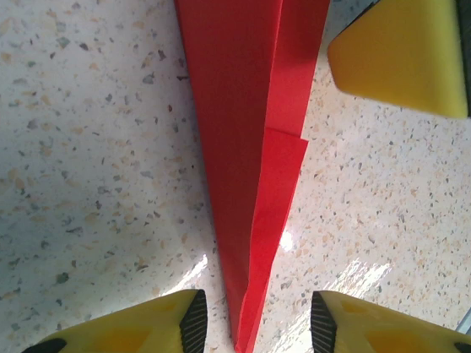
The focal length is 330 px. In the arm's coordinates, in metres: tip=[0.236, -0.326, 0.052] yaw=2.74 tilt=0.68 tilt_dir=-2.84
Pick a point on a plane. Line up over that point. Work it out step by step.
Plane: at (254, 152)
Spot straight below the gripper: (204, 268)
Offset right in the image ≈ 0.003 m
Offset up in the image ≈ 0.044 m
Image right, in the arm's axes = (cos(yaw), sin(yaw)) = (cos(2.74), sin(2.74)) = (-0.920, 0.391)
Image up, in the arm's axes = (-sin(yaw), cos(yaw)) = (-0.391, -0.920)
Move = offset right * image right + offset up * image up = 0.003 * (-0.920, 0.391) + 0.044 * (-0.391, -0.920) = (-0.020, -0.039) m
Target = tip + move = (0.236, -0.326) + (-0.020, -0.039) = (0.216, -0.365) m
Length of the move = sqrt((-0.020)^2 + (-0.039)^2) = 0.044 m
Already lined up (within 0.02 m)? 0.044 >= 0.02, so no
